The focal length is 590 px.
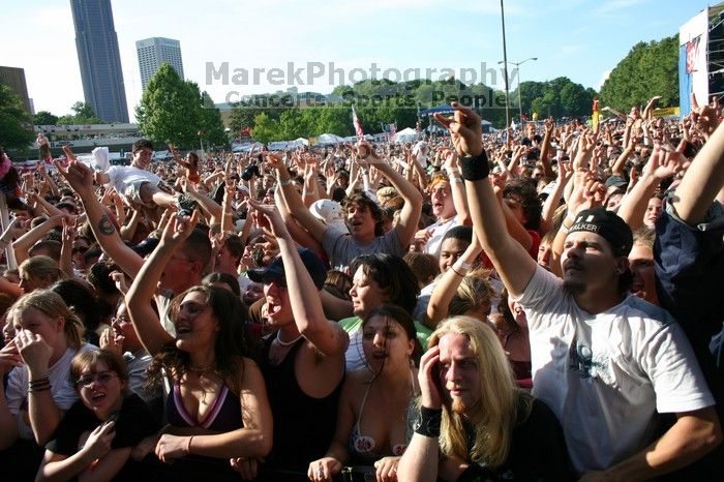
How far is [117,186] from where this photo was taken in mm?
6910

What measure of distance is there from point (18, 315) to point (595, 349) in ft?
9.21

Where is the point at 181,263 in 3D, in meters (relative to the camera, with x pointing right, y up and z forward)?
(-1.14, -0.14, 3.76)

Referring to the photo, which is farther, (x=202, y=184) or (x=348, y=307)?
(x=202, y=184)

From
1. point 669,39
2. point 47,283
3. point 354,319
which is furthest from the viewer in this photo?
point 669,39

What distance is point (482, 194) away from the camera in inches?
91.4

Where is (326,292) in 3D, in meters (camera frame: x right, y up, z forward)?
(-0.22, -0.32, 3.73)

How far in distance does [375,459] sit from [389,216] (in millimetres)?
3505

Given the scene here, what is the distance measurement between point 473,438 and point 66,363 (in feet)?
7.17

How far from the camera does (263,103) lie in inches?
1427

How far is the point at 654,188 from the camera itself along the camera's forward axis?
305cm

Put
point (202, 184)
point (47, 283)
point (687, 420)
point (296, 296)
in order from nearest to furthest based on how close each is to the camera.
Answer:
1. point (687, 420)
2. point (296, 296)
3. point (47, 283)
4. point (202, 184)

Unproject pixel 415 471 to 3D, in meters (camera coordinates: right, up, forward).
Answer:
(0.19, -0.84, 2.16)

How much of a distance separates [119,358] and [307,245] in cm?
225

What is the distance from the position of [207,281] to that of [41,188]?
30.7 ft

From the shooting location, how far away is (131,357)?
3430 mm

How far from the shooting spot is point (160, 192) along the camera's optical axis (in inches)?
249

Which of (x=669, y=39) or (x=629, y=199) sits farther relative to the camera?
(x=669, y=39)

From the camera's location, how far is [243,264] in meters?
5.52

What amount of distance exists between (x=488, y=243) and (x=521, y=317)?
1.00 meters

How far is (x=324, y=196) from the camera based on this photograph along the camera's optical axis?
8.57m

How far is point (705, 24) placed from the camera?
2955 centimetres

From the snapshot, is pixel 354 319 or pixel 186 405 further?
pixel 354 319
